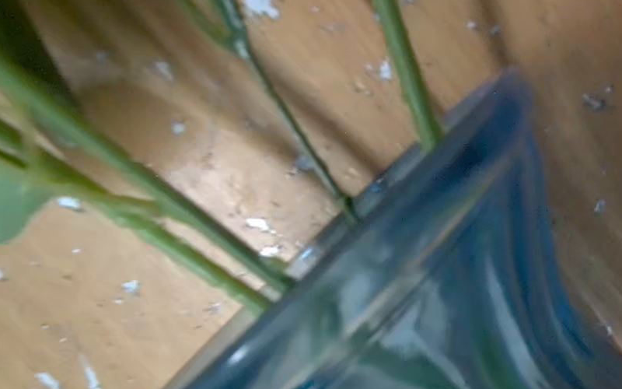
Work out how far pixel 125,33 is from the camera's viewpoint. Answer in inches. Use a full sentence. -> In this image, the depth of pixel 125,33 is roughly 6.6 in.
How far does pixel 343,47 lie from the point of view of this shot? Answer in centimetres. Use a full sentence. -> Seen from the camera, pixel 343,47 lies at a depth of 15.3 cm.
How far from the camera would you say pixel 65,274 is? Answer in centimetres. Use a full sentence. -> Relative to the camera, pixel 65,274 sits at a depth of 19.0 cm.
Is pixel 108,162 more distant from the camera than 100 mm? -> Yes
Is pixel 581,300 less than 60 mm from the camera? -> No
